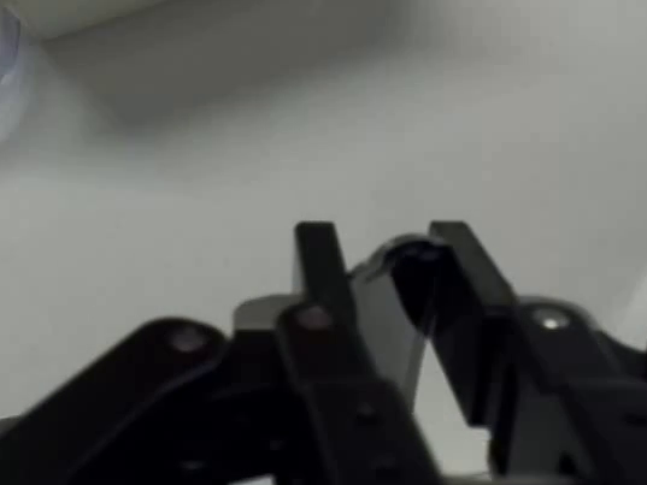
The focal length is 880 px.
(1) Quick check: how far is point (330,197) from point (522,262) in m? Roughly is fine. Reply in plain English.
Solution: Measured in 3D, the distance from point (330,197) to point (522,262) is 0.07 meters.
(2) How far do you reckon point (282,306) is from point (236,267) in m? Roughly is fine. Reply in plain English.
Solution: Going straight from point (282,306) to point (236,267) covers 0.14 meters.
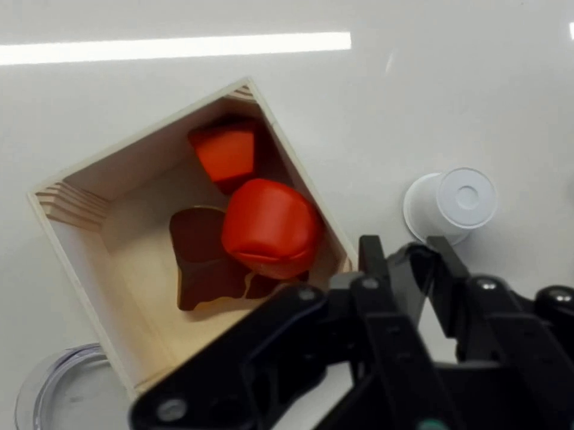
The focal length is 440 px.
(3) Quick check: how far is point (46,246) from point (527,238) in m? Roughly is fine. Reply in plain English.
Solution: Measured in 3D, the distance from point (46,246) to point (527,238) is 0.31 meters.
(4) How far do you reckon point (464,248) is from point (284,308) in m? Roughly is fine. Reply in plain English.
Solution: Going straight from point (464,248) to point (284,308) covers 0.21 meters.
